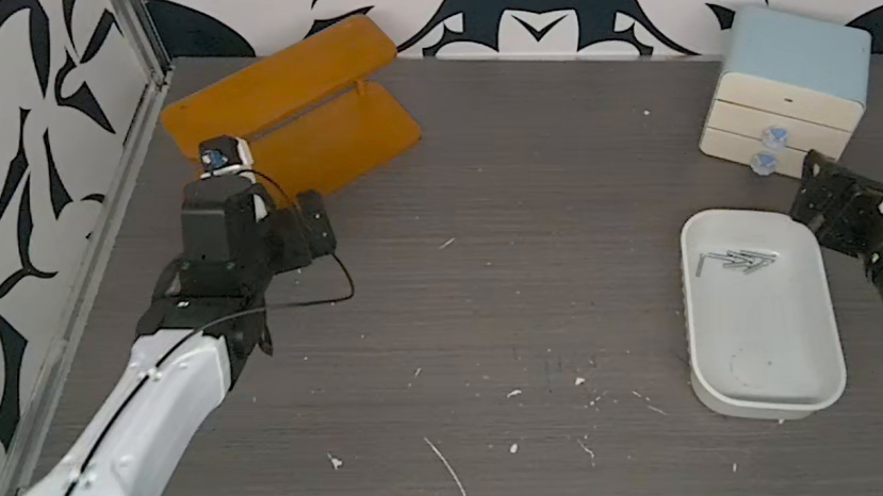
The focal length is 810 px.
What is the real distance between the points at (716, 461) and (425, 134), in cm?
55.2
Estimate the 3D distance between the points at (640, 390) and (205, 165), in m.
0.523
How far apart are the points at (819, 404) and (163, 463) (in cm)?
62.8
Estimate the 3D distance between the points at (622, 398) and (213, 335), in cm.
48.5
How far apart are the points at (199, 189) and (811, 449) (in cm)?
67.6
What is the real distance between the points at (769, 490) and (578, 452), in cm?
19.9
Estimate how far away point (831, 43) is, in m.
1.035
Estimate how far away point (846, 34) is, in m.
1.038
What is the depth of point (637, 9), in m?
1.197
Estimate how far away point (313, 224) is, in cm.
80.6
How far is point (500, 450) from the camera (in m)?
0.862
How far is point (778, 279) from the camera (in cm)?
98.8
